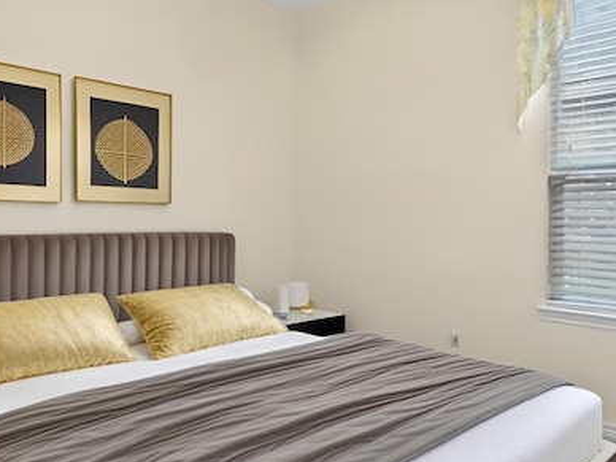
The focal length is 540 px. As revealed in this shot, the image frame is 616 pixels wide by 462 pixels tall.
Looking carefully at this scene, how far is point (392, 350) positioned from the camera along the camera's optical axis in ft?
8.71

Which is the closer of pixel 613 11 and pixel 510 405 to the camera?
pixel 510 405

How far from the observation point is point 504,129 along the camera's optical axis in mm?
3205

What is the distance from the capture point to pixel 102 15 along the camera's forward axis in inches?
131

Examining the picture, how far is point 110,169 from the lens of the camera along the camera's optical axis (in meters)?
3.40

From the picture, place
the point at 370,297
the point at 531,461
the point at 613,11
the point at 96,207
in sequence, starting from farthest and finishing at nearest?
the point at 370,297 > the point at 96,207 > the point at 613,11 > the point at 531,461

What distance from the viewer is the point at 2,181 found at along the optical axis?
2.96 meters

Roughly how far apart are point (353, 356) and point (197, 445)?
3.60 feet

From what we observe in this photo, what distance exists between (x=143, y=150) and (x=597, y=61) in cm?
278

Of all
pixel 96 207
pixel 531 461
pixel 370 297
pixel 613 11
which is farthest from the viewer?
pixel 370 297

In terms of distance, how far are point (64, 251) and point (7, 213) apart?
1.16 ft

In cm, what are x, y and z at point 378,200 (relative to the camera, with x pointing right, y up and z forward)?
(52, 22, 392)

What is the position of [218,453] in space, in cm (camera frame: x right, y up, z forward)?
(-25, -62, 155)

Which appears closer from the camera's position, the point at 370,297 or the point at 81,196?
the point at 81,196

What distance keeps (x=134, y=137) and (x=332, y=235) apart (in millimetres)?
1641

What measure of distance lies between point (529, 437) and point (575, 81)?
2.08 m

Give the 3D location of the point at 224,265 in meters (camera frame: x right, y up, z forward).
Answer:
(-0.59, -0.24, 3.87)

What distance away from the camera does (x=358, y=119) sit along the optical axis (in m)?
4.03

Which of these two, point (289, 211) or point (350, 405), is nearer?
point (350, 405)

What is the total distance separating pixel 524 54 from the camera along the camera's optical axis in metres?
3.03

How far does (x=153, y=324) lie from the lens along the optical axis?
2.92 m

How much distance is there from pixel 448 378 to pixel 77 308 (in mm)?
1796

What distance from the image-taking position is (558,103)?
3.00 meters
